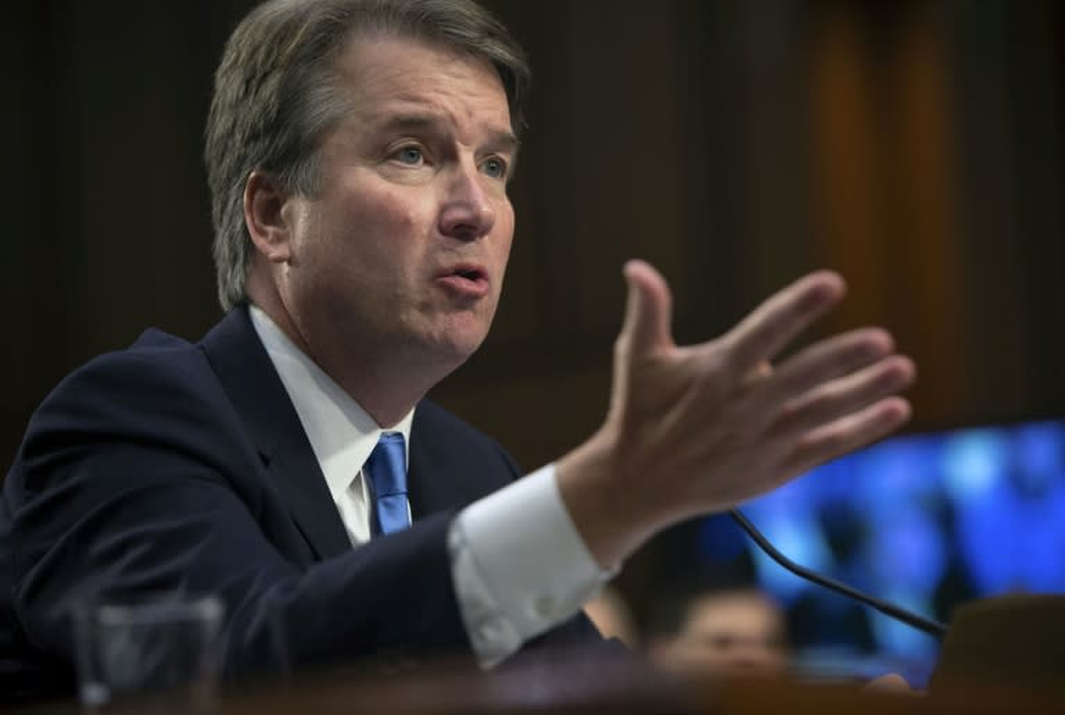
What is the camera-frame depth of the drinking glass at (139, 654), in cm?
155.1
